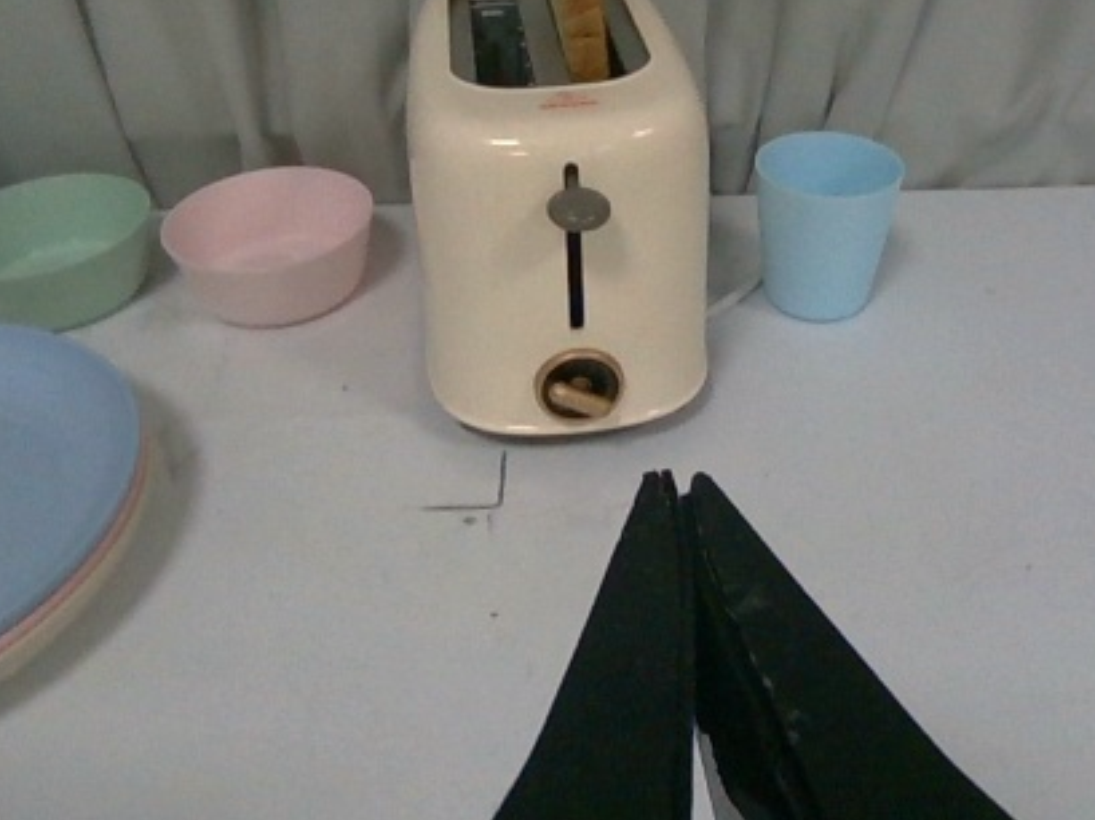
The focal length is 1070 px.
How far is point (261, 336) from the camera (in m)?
0.58
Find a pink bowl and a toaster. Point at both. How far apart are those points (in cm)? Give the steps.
Pink bowl: pixel (269, 242), depth: about 64.9 cm
Toaster: pixel (555, 186), depth: about 42.6 cm
Difference across the image: about 17.4 cm
Depth difference = 64.9 - 42.6 = 22.3 cm
Total distance = sqrt(difference across the image^2 + depth difference^2) = sqrt(17.4^2 + 22.3^2) = 28.3 cm
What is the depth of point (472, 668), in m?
0.39
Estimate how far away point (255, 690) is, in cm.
38.9
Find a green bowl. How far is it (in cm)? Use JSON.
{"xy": [38, 242], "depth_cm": 64.5}
